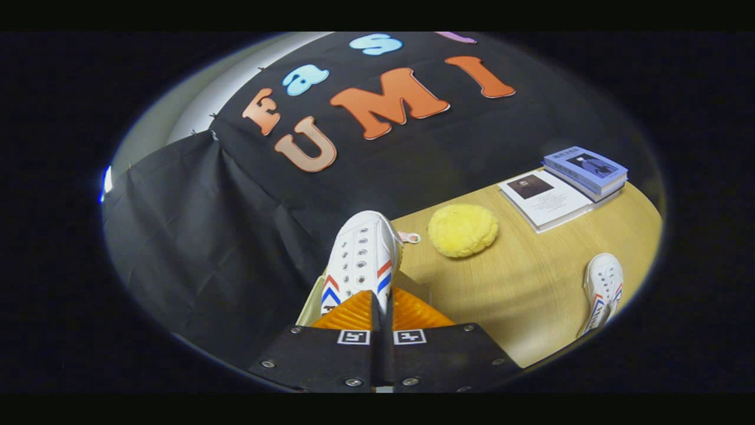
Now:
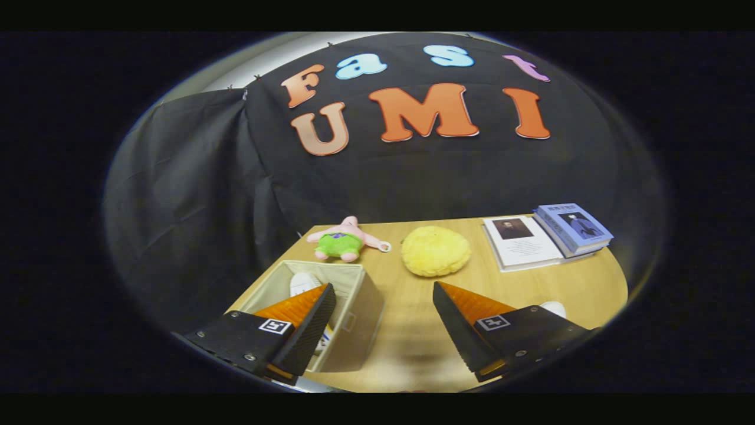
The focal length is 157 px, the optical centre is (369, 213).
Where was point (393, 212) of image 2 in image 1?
[409, 202]
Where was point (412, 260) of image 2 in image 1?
[442, 244]
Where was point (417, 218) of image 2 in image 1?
[436, 202]
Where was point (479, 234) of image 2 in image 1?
[501, 200]
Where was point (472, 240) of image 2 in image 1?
[495, 208]
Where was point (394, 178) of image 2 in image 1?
[399, 169]
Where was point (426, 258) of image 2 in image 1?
[454, 238]
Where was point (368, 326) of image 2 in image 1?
hidden
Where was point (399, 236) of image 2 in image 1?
[423, 225]
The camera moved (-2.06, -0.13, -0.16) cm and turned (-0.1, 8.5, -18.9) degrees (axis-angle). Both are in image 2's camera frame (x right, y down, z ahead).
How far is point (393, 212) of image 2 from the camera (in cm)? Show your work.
Same point in image 1: (409, 202)
Lens distortion: small
Corrected for the turn = (409, 202) rotated by (0.1, -8.5, 18.9) degrees = (387, 211)
Parallax in x = 387 - 393 = -6 px, too small to triangulate
Depth ≈ 60.9 cm
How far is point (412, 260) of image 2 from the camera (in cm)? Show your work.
Same point in image 1: (442, 244)
Lens distortion: small
Corrected for the turn = (442, 244) rotated by (0.1, -8.5, 18.9) degrees = (403, 259)
Parallax in x = 403 - 412 = -9 px, too small to triangulate
Depth ≈ 32.2 cm
